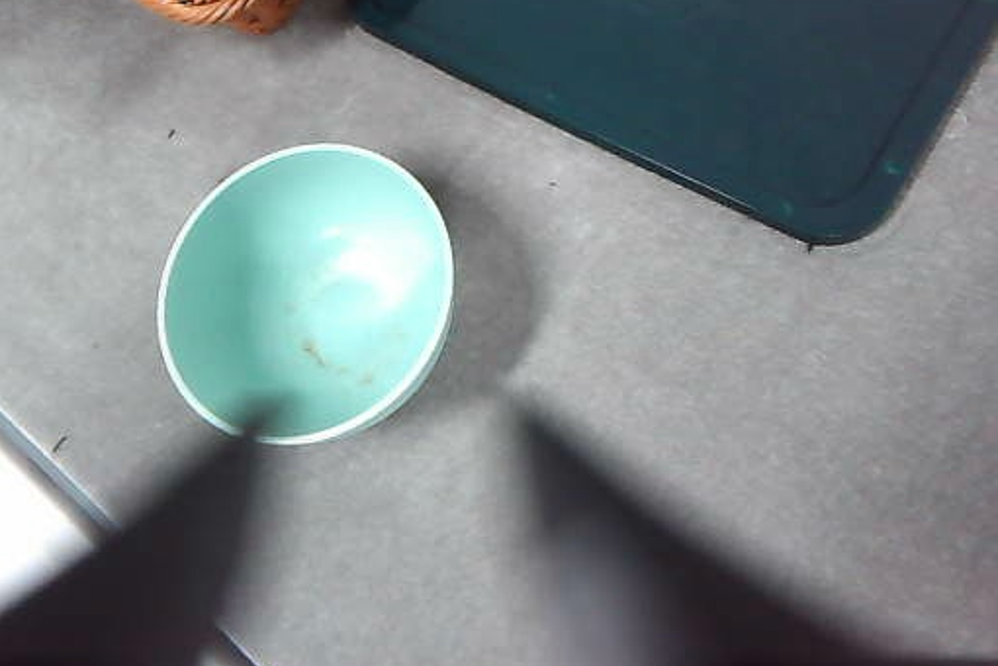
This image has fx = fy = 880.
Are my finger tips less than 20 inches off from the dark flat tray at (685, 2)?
Yes.
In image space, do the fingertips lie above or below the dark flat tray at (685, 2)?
Below.
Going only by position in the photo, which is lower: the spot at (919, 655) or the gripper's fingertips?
The spot at (919, 655).
